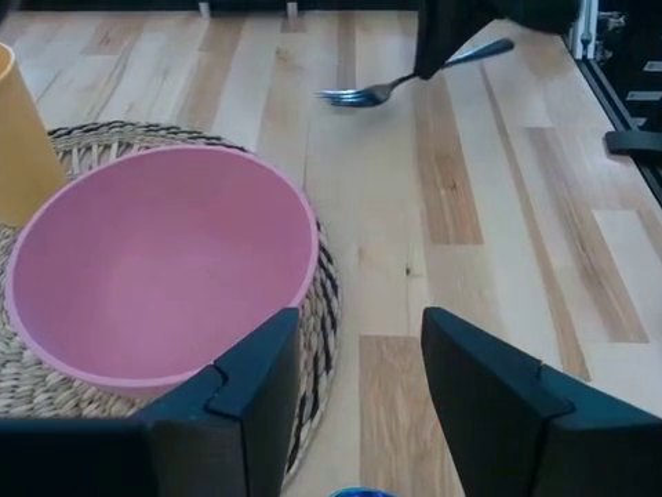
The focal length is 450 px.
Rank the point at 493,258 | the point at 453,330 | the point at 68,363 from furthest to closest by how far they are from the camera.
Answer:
the point at 493,258, the point at 68,363, the point at 453,330

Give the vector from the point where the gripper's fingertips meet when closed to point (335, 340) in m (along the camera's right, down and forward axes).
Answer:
(-0.005, 0.035, 0.159)

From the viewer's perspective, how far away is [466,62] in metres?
0.479

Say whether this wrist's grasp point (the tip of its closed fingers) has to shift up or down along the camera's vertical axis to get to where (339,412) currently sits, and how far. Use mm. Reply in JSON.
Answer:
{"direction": "down", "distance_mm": 70}

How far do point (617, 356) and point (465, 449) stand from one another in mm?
236

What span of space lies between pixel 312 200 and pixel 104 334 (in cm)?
17.3

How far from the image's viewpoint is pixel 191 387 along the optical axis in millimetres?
66

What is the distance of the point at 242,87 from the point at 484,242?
284mm

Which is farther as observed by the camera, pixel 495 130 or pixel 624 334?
pixel 495 130

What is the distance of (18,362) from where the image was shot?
257 mm

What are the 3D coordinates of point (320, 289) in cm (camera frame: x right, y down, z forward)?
(-0.7, 2.7, 29.1)

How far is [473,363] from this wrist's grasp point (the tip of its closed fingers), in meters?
0.036

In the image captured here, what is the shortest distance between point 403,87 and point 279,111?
5.03 inches

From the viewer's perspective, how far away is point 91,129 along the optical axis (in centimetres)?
39.8

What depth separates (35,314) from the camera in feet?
0.698

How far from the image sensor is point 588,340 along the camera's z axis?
27.3 cm

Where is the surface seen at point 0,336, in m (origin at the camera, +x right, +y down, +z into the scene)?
(-0.203, 0.054, 0.268)

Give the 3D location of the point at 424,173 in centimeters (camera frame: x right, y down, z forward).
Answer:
(7.6, -6.2, 36.8)

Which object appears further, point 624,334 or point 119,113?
point 119,113

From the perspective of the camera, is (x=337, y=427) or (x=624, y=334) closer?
(x=337, y=427)

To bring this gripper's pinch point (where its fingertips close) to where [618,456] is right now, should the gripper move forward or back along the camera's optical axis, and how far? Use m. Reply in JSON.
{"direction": "back", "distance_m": 0.063}

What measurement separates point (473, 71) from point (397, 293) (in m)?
0.295

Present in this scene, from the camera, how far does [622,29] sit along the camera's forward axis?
1.867 feet

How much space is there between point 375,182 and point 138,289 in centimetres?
19.4

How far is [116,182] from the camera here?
272 mm

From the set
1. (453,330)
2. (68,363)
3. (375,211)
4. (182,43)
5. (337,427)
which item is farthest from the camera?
(182,43)

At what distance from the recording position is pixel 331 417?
0.243 m
